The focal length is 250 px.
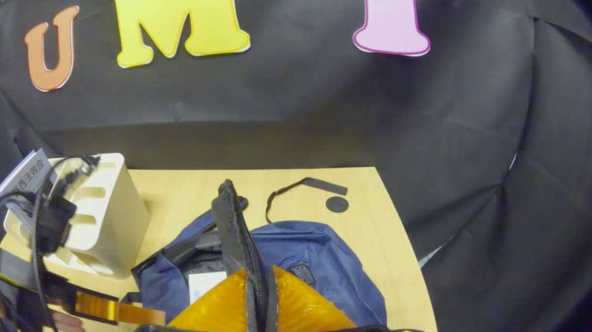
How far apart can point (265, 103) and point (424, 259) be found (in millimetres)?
901

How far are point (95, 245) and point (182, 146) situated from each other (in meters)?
0.419

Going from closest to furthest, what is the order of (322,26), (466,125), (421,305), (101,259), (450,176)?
(101,259) → (421,305) → (322,26) → (466,125) → (450,176)

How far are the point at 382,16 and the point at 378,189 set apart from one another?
1.613 feet

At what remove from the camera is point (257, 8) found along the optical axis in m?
0.430

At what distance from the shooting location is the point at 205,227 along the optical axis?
50.8cm

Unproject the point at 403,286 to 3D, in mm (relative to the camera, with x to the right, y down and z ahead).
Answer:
(227, 266, 419)

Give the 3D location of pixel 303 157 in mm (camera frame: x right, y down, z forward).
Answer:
(21, -28, 697)

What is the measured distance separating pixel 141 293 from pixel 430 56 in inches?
32.33

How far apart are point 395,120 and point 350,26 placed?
281mm

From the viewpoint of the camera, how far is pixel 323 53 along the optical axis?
49.5 cm

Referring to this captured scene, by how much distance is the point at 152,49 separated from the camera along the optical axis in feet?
1.562

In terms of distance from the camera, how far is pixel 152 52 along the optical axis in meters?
0.482

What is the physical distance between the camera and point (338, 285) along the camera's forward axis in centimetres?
36.4

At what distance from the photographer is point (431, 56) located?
47.5 cm

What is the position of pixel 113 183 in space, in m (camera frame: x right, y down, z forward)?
(-0.343, 0.033, 0.386)

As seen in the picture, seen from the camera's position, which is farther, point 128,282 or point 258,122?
point 258,122

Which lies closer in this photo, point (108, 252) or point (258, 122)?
point (108, 252)

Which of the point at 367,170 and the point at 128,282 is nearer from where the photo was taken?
the point at 128,282

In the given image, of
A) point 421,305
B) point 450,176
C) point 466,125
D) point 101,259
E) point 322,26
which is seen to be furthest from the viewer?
point 450,176

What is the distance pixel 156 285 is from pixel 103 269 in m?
0.139

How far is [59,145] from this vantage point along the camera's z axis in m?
0.609

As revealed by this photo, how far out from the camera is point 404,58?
0.487 m
